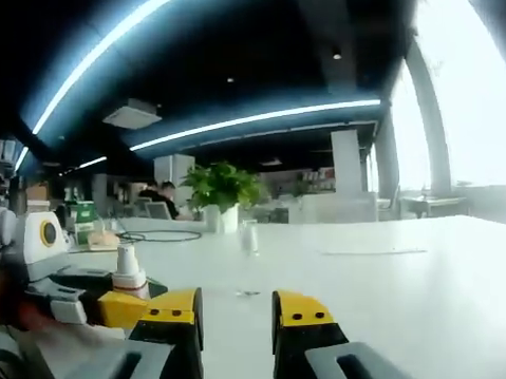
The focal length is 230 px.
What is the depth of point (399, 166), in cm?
342.1
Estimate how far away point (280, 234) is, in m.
0.912
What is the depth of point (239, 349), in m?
0.184
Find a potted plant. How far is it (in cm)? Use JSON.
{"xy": [222, 187], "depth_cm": 94.2}
